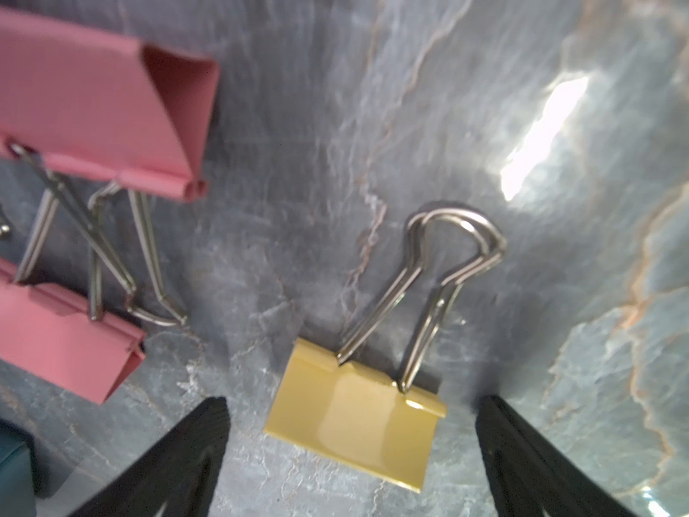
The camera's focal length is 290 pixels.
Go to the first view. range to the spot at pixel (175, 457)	7.4 centimetres.
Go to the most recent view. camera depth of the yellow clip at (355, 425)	8.8 centimetres.
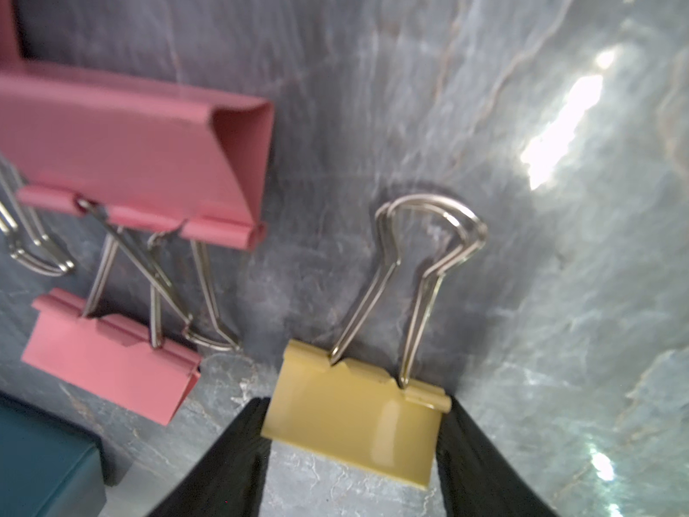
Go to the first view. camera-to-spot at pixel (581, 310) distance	7.2 centimetres.
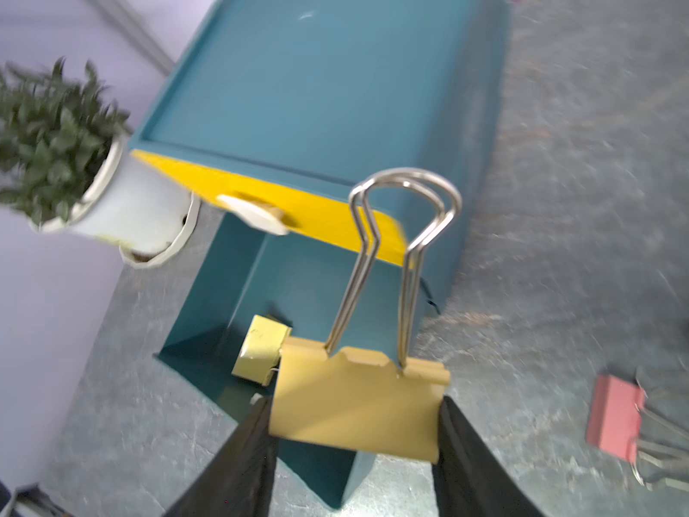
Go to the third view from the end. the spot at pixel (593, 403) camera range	8.8 centimetres.
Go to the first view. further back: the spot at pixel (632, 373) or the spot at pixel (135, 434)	The spot at pixel (135, 434).
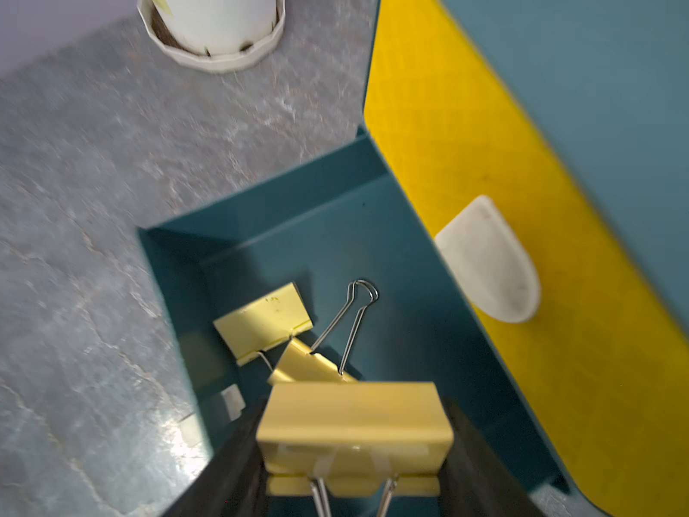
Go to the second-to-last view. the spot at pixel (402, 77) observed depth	12.7 centimetres.
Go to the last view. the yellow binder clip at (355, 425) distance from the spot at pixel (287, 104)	33.4 centimetres.
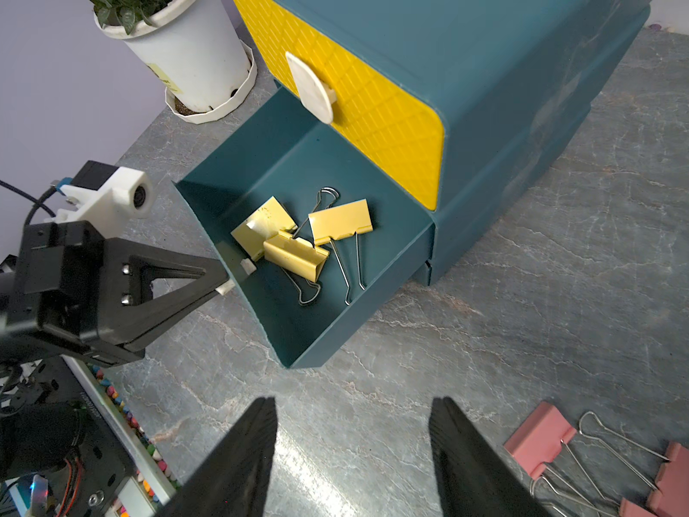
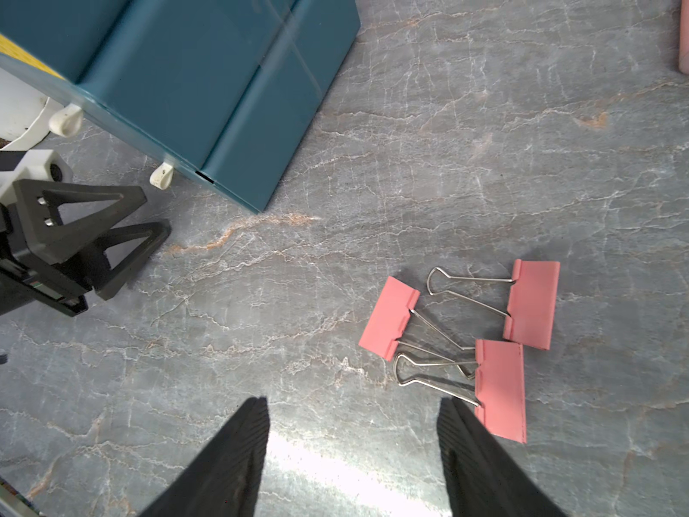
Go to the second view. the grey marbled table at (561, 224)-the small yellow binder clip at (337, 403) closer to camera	The grey marbled table.
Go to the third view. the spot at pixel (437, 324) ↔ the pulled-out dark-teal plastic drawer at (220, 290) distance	21.9 centimetres.
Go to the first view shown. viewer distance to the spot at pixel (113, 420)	15.2 centimetres.
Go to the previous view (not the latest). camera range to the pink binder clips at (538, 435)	23.1 centimetres.
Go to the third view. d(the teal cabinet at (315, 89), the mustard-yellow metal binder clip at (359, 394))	13.1 centimetres.
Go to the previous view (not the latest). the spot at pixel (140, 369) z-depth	35.2 centimetres.
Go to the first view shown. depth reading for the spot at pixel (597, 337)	7.5 centimetres.
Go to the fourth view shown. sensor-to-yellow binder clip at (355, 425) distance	7.3 centimetres.
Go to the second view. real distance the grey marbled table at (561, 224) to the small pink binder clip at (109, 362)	13.2 centimetres.
